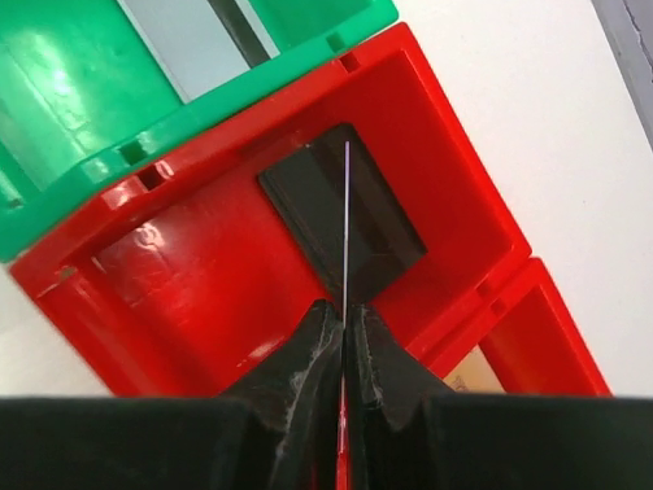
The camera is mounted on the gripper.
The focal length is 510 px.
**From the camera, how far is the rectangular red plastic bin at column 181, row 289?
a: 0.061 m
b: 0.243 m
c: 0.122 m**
b

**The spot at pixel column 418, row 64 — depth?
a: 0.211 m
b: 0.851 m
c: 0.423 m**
a

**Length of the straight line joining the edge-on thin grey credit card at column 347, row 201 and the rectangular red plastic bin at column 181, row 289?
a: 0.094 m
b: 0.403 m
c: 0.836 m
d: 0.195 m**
a

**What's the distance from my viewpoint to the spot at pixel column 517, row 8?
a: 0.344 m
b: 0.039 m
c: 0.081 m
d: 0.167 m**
a

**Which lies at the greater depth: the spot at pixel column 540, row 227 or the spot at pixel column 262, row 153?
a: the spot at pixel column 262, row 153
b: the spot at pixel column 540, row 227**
b

